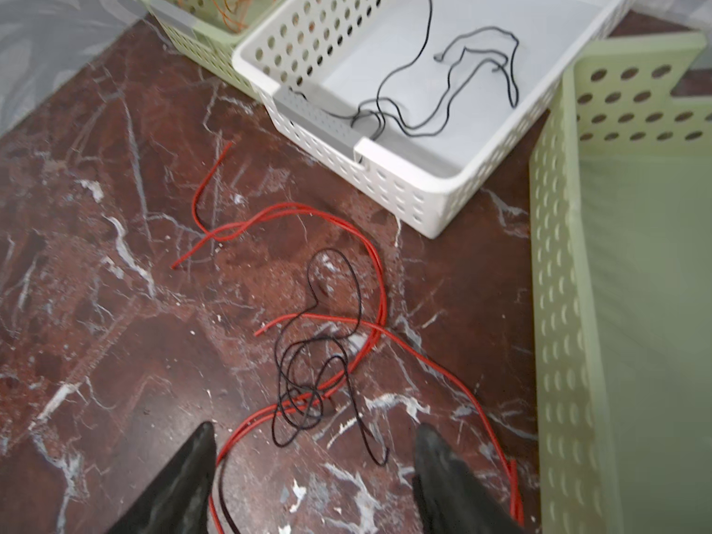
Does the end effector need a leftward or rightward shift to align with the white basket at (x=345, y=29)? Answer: right
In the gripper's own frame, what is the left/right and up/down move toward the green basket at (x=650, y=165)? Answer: 247 millimetres right, then 40 millimetres up
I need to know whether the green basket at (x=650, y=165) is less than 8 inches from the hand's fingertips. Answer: no
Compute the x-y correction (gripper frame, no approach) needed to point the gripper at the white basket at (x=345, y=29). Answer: 40 millimetres right, then 136 millimetres up
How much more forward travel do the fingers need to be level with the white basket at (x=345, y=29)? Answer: approx. 320 millimetres
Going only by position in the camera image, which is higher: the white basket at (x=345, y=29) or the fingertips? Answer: the white basket at (x=345, y=29)
